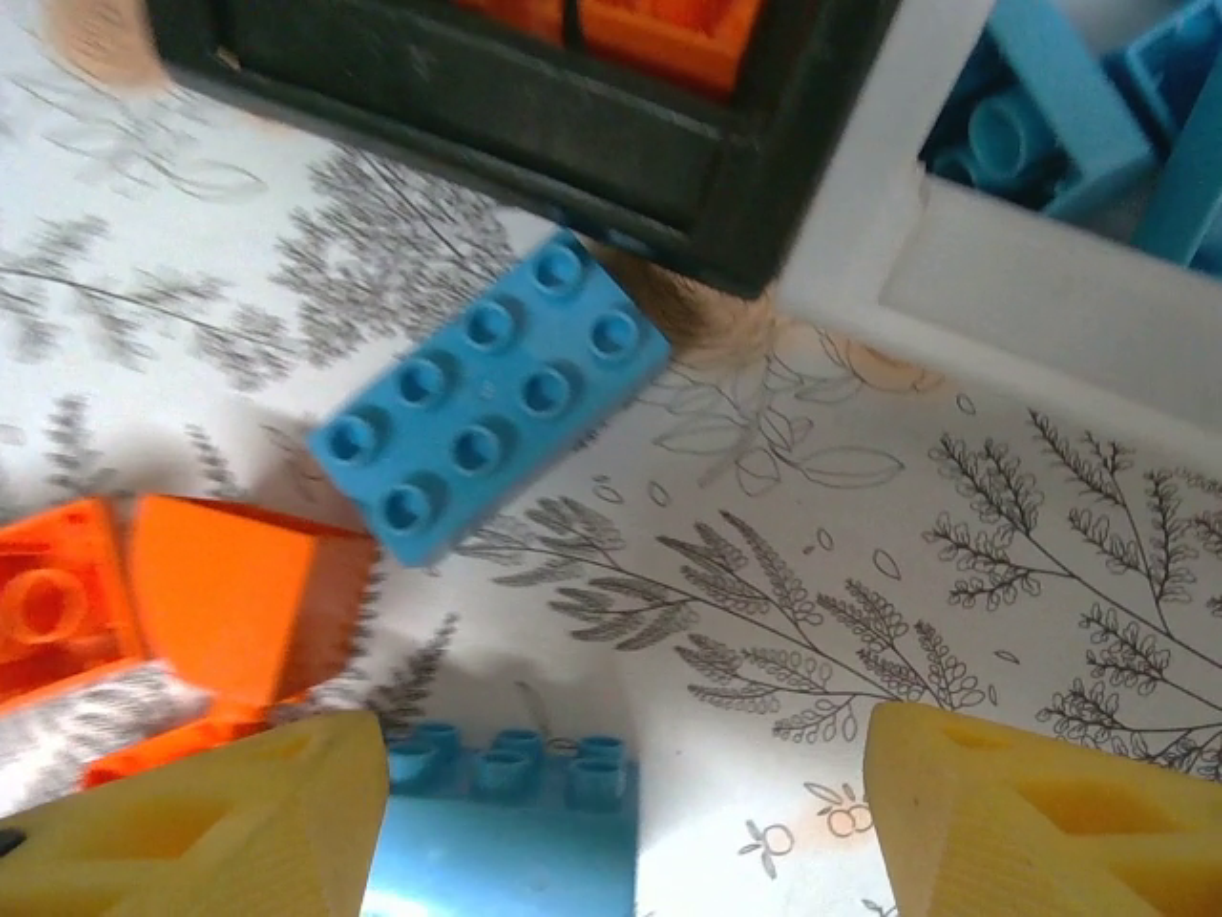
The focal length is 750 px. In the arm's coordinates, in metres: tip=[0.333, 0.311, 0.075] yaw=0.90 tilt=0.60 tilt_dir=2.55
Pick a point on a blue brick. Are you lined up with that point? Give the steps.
Blue brick: at (447, 434)
Where the gripper would land if lowered vertically: (638, 682)
Gap right in the picture ≈ -0.033 m
Gap up in the picture ≈ 0.047 m
Picture right, in the arm's axes = (cos(yaw), sin(yaw)) = (cos(0.90), sin(0.90)) = (0.622, 0.783)
Picture up, in the arm's axes = (-sin(yaw), cos(yaw)) = (-0.783, 0.622)
Move = gap right × picture right + gap up × picture up = -0.033 × (0.622, 0.783) + 0.047 × (-0.783, 0.622) = (-0.057, 0.003) m
Goal = tip + move = (0.333, 0.311) + (-0.057, 0.003) = (0.276, 0.314) m
Length of the move = √((-0.057)² + 0.003²) = 0.057 m
Lined up (within 0.02 m)? 0.057 ≥ 0.02, so no
